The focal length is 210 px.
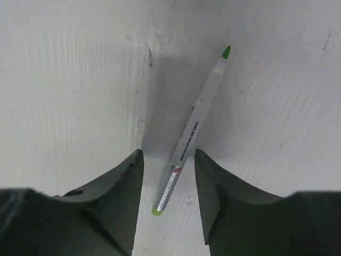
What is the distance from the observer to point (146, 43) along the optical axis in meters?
0.124

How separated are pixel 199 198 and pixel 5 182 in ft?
0.568

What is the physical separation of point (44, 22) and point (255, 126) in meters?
0.148

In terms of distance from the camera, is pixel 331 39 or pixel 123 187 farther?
pixel 331 39

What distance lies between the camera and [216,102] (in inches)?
5.27

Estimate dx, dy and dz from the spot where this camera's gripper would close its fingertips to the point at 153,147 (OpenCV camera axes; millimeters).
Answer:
(-12, -5, 2)

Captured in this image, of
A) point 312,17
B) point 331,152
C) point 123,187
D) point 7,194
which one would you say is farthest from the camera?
point 331,152

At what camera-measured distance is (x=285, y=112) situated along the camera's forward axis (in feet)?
0.433

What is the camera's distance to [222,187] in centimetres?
8.1

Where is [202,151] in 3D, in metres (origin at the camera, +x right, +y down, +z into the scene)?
(0.021, 0.014, 0.138)

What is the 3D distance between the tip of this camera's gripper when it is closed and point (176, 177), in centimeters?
2.2

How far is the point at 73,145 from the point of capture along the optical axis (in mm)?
158

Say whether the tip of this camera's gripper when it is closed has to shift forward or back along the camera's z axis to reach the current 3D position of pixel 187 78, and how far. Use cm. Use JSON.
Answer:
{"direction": "back", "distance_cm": 2.0}

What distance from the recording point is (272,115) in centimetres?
13.4

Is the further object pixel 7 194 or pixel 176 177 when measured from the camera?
pixel 176 177

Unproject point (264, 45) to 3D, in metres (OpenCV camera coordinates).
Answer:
(0.053, -0.048, 0.118)

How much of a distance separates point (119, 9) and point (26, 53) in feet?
0.226

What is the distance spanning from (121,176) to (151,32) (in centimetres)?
8.3

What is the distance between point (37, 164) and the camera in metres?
0.170

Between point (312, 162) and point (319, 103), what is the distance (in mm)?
42

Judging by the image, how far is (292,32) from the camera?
0.114 metres

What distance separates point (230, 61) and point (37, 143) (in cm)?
15.5

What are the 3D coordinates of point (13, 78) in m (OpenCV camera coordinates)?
(-0.109, -0.035, 0.141)

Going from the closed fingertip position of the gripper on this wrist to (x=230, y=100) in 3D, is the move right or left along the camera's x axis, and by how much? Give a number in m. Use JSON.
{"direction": "right", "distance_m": 0.040}

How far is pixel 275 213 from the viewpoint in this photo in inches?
1.68

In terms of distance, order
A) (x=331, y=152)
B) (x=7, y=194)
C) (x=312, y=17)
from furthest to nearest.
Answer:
(x=331, y=152) → (x=312, y=17) → (x=7, y=194)

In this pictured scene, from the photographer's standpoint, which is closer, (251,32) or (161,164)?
(251,32)
